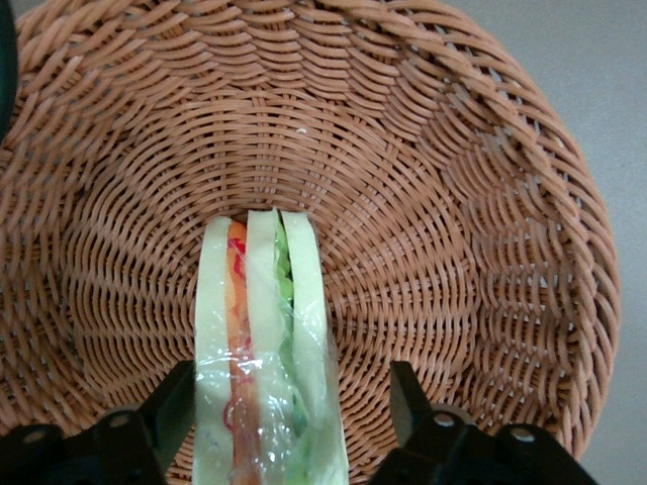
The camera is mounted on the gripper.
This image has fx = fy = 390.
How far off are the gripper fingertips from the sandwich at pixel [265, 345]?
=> 3 cm.
